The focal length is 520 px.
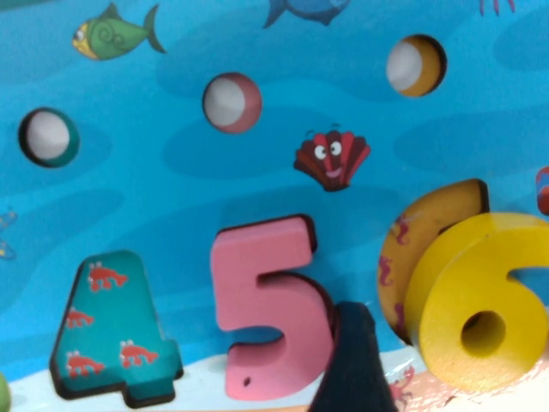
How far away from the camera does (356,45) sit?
10.5 centimetres

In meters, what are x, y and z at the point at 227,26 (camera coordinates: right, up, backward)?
(-0.010, 0.036, -0.103)

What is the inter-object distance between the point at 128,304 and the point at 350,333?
0.172ft

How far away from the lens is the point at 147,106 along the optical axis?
0.349ft

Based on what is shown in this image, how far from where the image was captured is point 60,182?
0.11 m

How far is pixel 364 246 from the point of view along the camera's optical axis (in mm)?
116

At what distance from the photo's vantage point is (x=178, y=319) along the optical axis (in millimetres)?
119

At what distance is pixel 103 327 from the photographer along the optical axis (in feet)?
0.40

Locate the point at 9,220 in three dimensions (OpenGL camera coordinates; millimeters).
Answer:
(-56, -2, -111)

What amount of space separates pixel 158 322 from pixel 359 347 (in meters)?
0.05

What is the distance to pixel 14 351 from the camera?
4.70 inches

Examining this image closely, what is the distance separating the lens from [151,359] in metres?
0.12

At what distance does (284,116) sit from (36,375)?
82 mm

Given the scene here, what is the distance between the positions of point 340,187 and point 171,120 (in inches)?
1.50

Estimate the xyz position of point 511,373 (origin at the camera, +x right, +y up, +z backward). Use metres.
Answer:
(0.051, -0.035, -0.114)

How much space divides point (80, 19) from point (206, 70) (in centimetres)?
2.6

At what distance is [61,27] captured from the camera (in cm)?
10.2

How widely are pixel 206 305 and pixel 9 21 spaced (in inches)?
2.77
